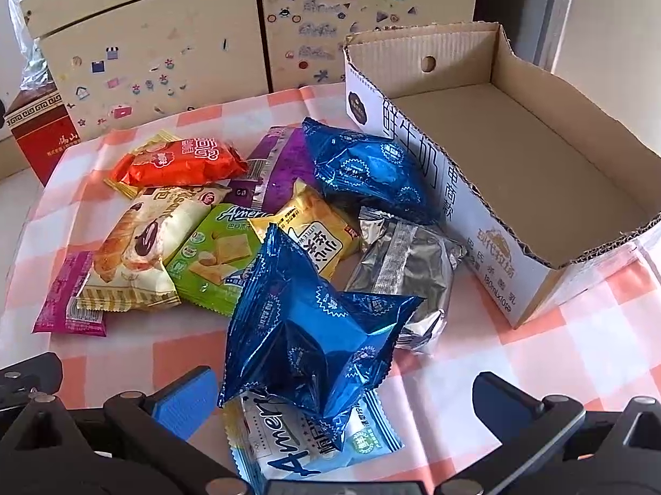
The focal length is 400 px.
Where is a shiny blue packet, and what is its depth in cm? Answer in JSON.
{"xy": [310, 345], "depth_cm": 17.4}
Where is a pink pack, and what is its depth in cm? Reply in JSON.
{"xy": [60, 314], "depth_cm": 23.6}
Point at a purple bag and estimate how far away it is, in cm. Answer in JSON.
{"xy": [280, 159], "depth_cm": 29.9}
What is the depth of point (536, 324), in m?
0.245
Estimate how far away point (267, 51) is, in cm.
40.8
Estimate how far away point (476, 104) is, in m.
0.385
